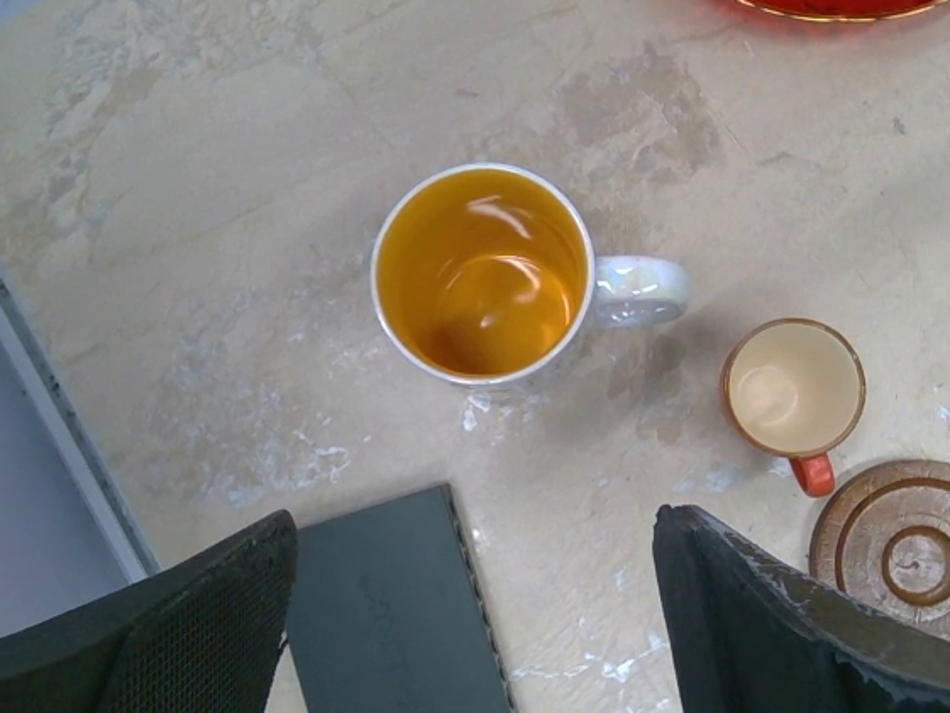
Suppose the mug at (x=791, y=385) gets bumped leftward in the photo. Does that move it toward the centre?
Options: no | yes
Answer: yes
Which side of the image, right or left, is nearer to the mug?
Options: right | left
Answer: right
